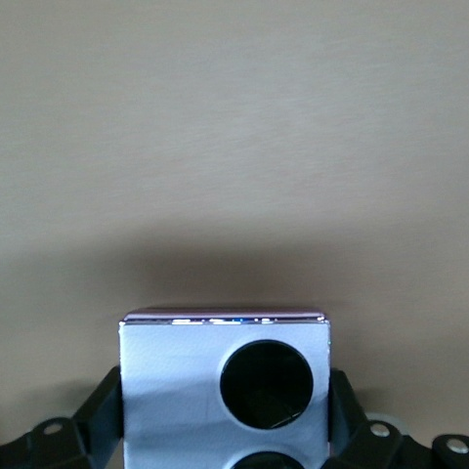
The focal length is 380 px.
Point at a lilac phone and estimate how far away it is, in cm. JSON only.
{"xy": [225, 386], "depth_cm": 13.0}
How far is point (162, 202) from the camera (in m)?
0.143
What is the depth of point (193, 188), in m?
0.142
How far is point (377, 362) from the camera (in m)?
0.149
